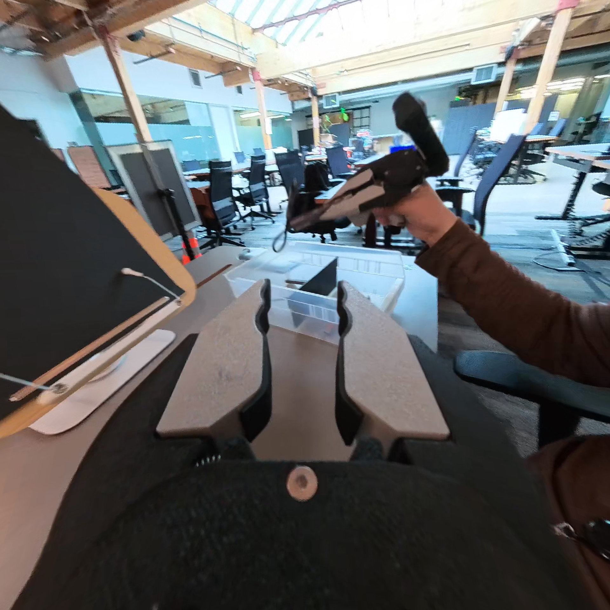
Of the surface at column 102, row 177 and the surface at column 55, row 51, the camera is closer to the surface at column 102, row 177.
The distance between the lens and the surface at column 50, row 307 is 32.1 centimetres.
The surface at column 5, row 609 sits 21.0 centimetres from the camera.
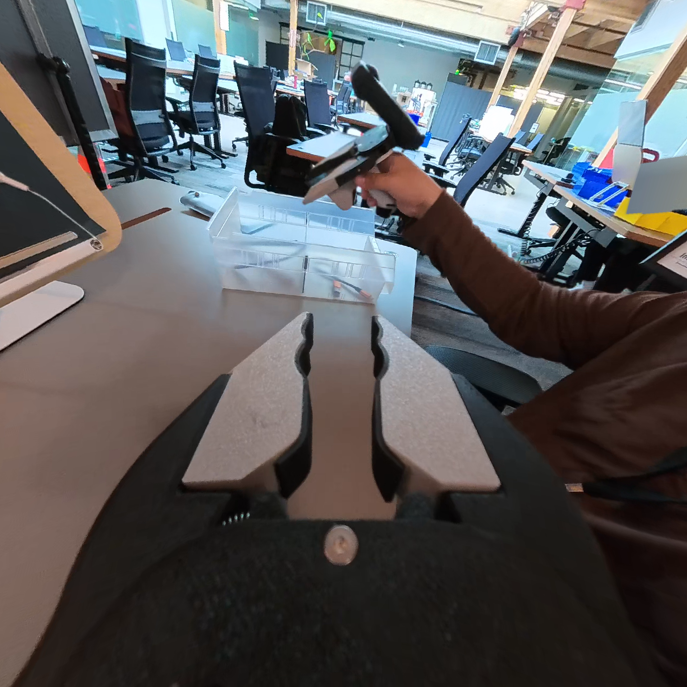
Of the surface at column 32, row 339 and the surface at column 513, row 307, the camera is closer to the surface at column 32, row 339.
The distance between the lens and the surface at column 125, row 456 is 26.5 centimetres.
The surface at column 346, row 383 sits 37.8 centimetres from the camera.
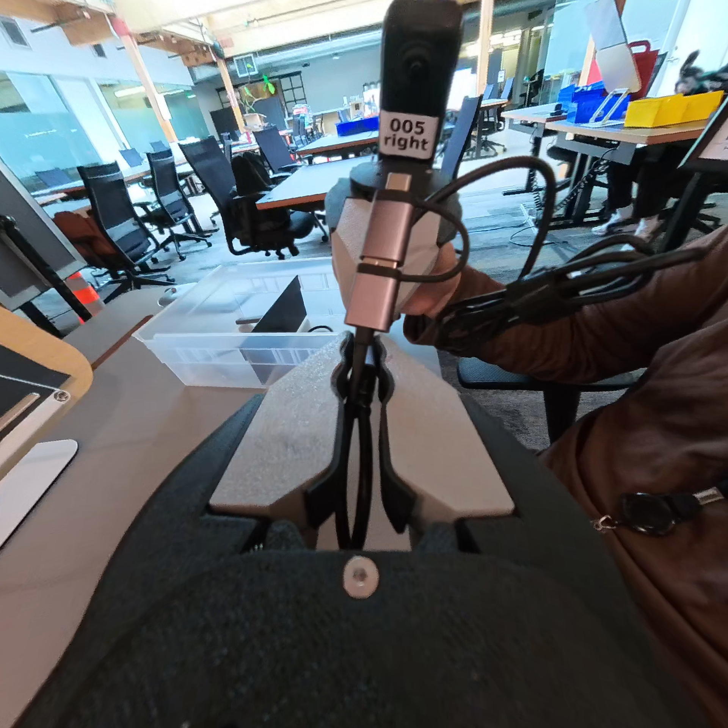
Of the surface at column 311, row 153 and the surface at column 339, row 341, the camera is closer to the surface at column 339, row 341.
The distance between the lens and the surface at column 267, row 305 is 56.4 centimetres.
The surface at column 680, row 105 sits 144.9 centimetres from the camera.
